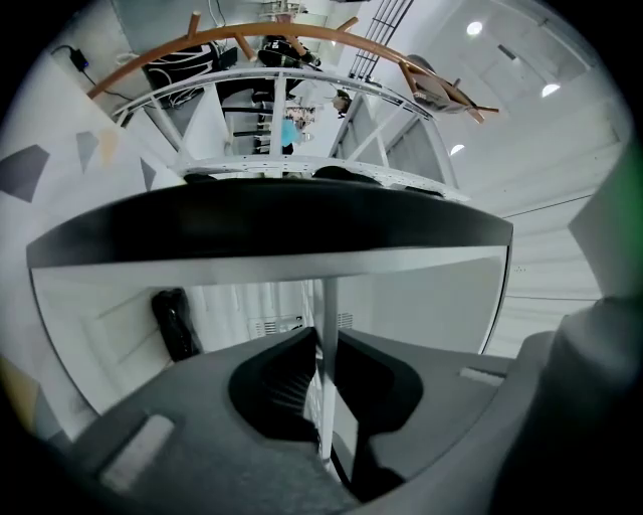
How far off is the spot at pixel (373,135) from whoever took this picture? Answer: Maybe 50.0 cm.
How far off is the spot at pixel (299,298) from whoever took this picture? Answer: Maybe 26.4 cm.
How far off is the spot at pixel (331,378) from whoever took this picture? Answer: Maybe 8.6 cm.
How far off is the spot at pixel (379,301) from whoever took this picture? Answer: Maybe 25.4 cm.
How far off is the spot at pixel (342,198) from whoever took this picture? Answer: Maybe 5.1 cm.
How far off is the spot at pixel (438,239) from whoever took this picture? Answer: Maybe 6.3 cm.
